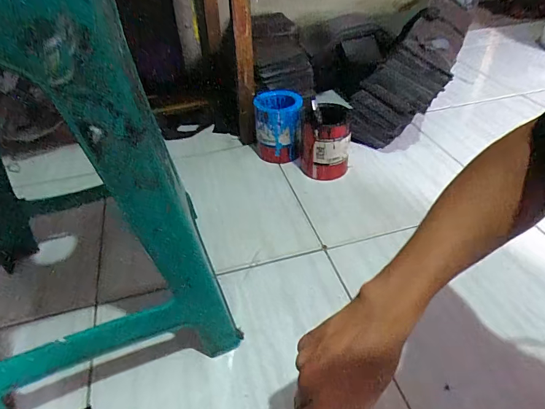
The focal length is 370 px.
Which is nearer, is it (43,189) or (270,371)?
(270,371)

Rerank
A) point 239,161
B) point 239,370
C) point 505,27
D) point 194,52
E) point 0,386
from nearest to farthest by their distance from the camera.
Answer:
point 0,386, point 239,370, point 194,52, point 239,161, point 505,27

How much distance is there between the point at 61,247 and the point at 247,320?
0.379 m

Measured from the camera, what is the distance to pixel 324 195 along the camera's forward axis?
798 mm

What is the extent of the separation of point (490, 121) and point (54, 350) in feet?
4.104

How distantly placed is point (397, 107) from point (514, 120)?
607mm

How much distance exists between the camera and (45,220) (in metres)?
0.662

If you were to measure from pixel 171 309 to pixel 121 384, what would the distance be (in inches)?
5.37

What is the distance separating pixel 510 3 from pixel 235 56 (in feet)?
3.677

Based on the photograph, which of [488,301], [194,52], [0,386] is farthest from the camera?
[194,52]

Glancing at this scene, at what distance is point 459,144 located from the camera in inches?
46.00

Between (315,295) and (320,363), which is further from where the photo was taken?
(315,295)

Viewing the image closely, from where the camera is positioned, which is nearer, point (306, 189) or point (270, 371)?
point (270, 371)

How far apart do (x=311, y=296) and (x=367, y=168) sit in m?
0.367

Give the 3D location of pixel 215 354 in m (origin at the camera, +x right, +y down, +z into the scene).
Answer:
(-0.081, 0.211, 0.528)

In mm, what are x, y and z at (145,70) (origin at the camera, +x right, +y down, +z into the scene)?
(-278, -292, 819)

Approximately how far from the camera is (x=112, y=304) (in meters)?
0.598

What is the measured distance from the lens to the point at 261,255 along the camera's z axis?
66.9 centimetres

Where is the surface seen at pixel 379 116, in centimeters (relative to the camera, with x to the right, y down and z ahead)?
(23.7, -19.5, 82.8)

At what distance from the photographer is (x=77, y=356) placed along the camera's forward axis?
437 mm

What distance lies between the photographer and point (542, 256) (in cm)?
53.6

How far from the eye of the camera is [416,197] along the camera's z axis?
30.70 inches

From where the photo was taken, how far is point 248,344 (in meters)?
0.546
